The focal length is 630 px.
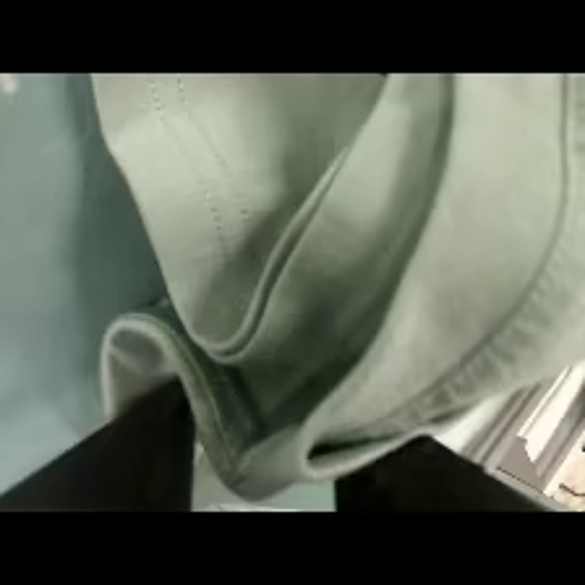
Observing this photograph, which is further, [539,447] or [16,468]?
[539,447]

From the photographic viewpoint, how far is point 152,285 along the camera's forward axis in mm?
168

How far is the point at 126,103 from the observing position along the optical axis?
0.421 feet

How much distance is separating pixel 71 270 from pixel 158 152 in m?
0.041

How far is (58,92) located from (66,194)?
0.022 meters

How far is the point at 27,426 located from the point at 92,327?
29 mm

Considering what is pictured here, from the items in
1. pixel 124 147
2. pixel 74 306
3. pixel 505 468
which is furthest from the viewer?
pixel 505 468

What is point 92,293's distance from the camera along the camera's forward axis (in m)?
0.157

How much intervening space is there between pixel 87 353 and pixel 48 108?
6.1 centimetres

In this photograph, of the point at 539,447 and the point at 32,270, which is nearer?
the point at 32,270

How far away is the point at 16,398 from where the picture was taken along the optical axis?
15.1 centimetres

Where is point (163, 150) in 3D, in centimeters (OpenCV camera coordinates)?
(-2.2, -3.1, 12.8)

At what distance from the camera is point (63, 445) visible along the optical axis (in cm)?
16.6

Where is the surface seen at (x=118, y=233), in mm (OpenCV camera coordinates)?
(-38, -17, 156)

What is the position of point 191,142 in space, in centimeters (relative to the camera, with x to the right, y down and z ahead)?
(-1.6, -3.3, 12.7)

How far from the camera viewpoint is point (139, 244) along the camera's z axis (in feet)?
0.526

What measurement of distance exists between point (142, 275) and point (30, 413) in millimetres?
44

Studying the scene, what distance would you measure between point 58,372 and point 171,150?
0.065 m

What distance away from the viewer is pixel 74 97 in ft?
0.454

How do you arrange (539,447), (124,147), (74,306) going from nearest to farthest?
(124,147), (74,306), (539,447)

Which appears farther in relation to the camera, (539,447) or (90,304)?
(539,447)

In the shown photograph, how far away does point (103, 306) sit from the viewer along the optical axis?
0.160 m

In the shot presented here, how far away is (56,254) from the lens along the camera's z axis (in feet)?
0.483
